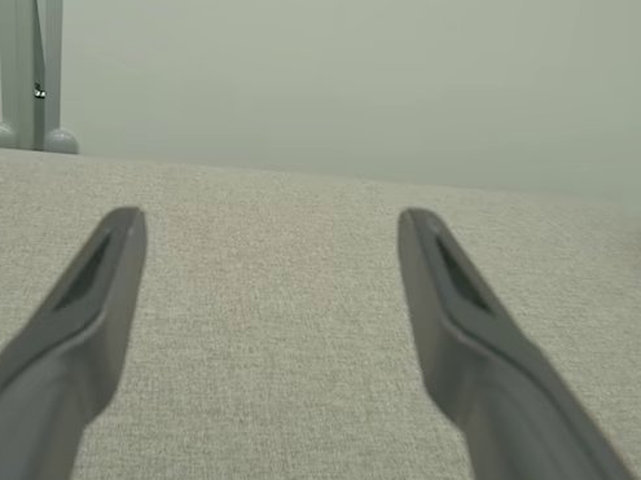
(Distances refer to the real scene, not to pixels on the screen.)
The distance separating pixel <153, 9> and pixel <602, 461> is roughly 65.5cm.
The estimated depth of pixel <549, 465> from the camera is 6.8cm.
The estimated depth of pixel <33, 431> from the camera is 6.7cm.
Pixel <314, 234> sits 38.4cm from the camera.
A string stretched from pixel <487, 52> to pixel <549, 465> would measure 72.1cm.
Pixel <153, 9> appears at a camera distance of 63.0cm.
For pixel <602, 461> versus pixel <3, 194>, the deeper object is pixel <3, 194>.
